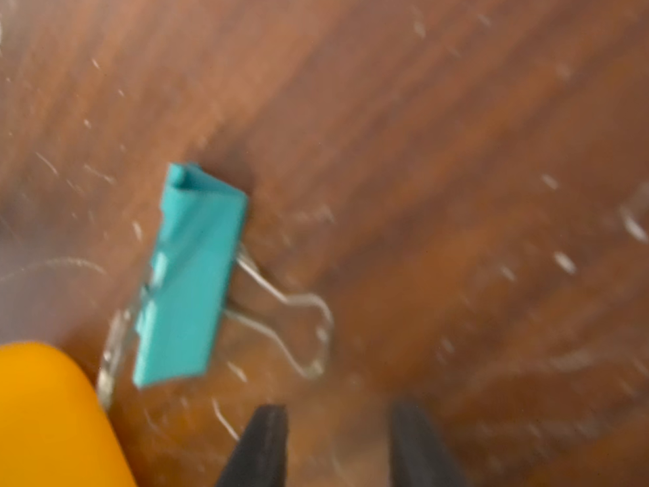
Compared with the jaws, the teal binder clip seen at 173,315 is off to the left.
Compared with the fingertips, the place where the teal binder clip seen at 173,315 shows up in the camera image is higher.
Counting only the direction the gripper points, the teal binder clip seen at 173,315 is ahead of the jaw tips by 2.8 centimetres.
